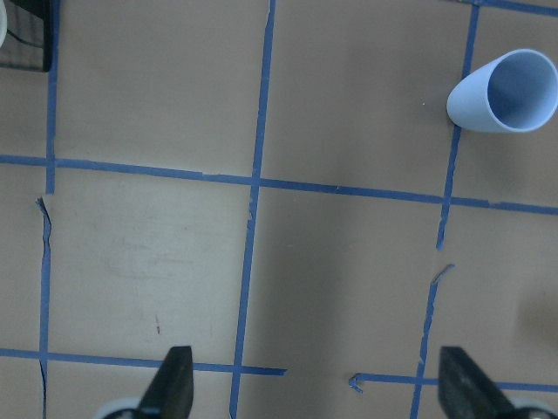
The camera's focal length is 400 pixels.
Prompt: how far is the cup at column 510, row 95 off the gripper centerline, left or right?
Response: right 0.244 metres

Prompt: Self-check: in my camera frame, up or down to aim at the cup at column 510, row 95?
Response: up

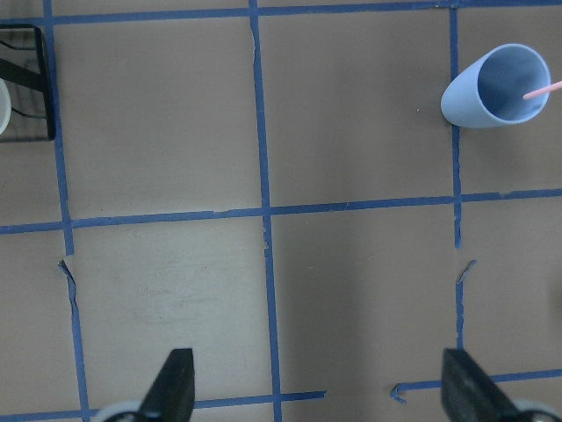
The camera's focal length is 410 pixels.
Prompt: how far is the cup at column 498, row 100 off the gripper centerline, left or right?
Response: right 0.238 metres

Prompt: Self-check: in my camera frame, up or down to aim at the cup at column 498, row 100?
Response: up

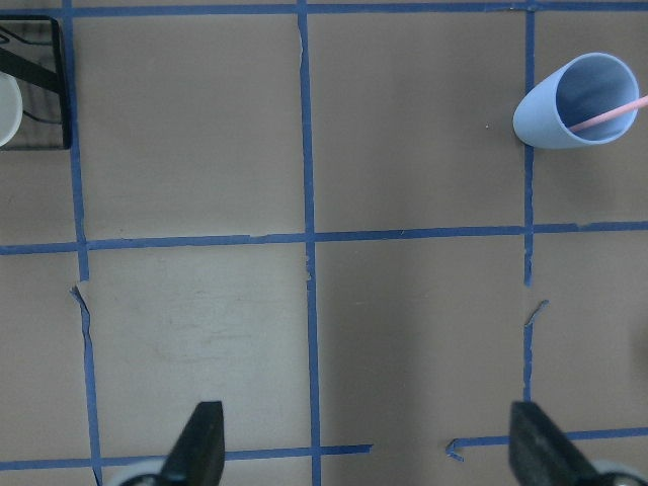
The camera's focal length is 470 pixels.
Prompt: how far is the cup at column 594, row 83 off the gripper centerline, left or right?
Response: right 0.238 metres

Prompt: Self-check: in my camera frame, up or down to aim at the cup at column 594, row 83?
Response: up

